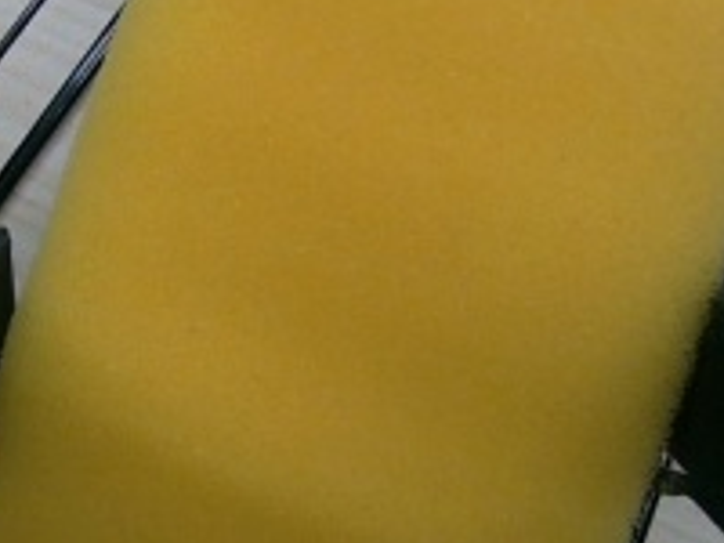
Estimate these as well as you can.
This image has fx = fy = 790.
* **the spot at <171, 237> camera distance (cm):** 7.9
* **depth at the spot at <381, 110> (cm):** 8.0
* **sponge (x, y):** <389, 226>
